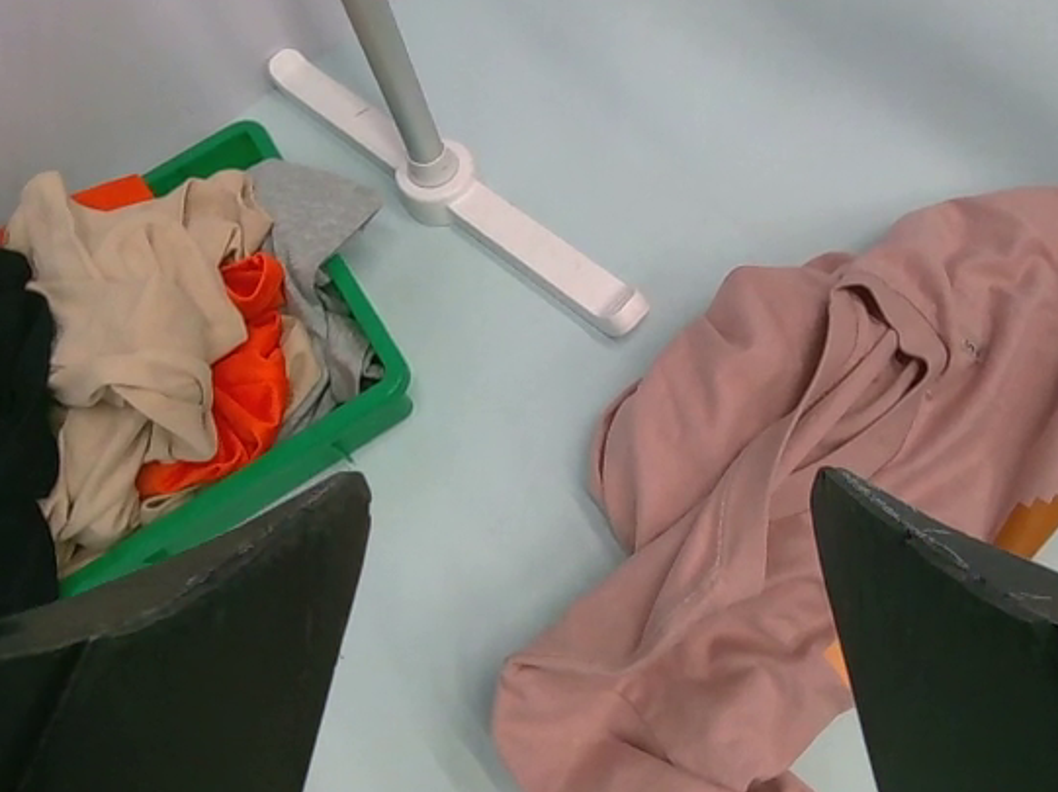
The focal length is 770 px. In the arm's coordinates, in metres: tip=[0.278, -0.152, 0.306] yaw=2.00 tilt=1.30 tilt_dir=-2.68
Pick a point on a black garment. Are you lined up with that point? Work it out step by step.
Black garment: at (10, 442)
Going straight down, the gripper lands at: (658, 631)
Error right in the picture ≈ -0.311 m
Error up in the picture ≈ 0.089 m
Picture right, in the arm's axes = (cos(yaw), sin(yaw)) = (cos(2.00), sin(2.00)) = (-0.416, 0.909)
Picture up, in the arm's axes = (-sin(yaw), cos(yaw)) = (-0.909, -0.416)
Move = error right × picture right + error up × picture up = -0.311 × (-0.416, 0.909) + 0.089 × (-0.909, -0.416) = (0.048, -0.320) m
Goal = tip + move = (0.278, -0.152) + (0.048, -0.320) = (0.326, -0.472) m
Length of the move = √(0.048² + (-0.320)²) = 0.324 m
Lined up (within 0.02 m)? 0.324 ≥ 0.02, so no
